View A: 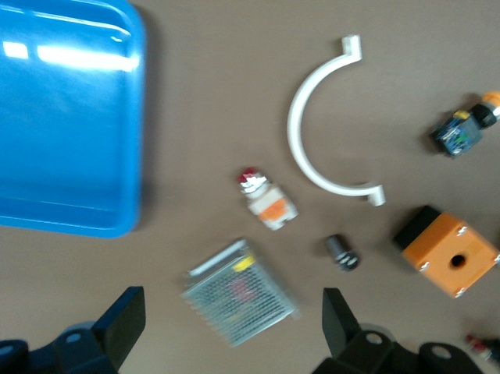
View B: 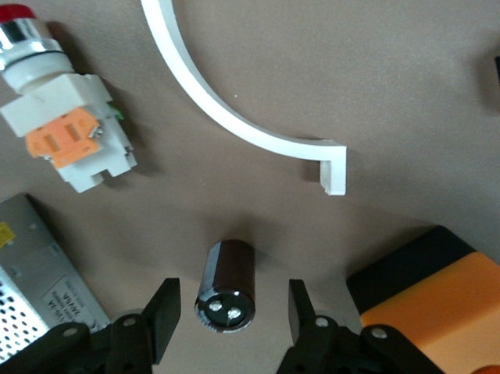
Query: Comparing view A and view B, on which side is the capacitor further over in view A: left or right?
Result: right
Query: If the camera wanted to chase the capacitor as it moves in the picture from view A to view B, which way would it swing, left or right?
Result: left
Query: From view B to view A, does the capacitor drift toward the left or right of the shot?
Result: right
